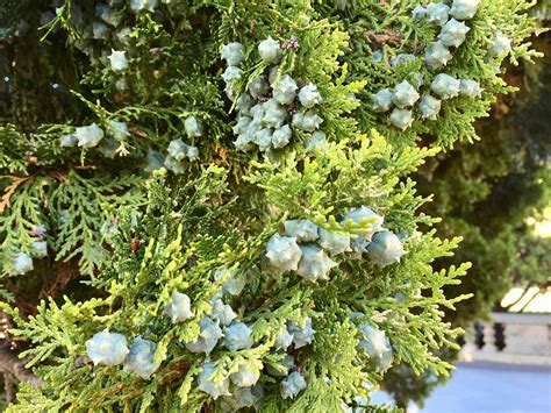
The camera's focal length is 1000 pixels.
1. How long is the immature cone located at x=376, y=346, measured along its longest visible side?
2.0 centimetres
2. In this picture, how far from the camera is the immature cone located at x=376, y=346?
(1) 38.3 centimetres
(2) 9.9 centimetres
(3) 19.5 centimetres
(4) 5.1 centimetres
1
